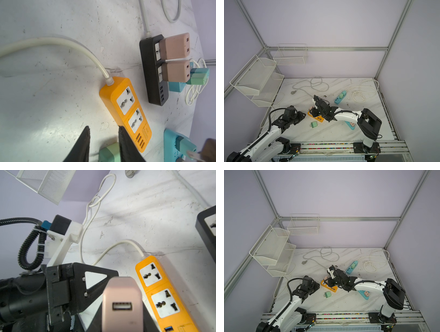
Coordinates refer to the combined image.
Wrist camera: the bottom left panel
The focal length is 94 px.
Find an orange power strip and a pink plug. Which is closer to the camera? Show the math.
Orange power strip: pixel (162, 296), depth ≈ 16.1 cm
Pink plug: pixel (122, 306), depth ≈ 5.8 cm
Comparison: 5.8 < 16.1
Closer: pink plug
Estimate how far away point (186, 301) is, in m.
0.166
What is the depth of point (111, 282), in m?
0.074
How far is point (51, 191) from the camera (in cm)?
27.1
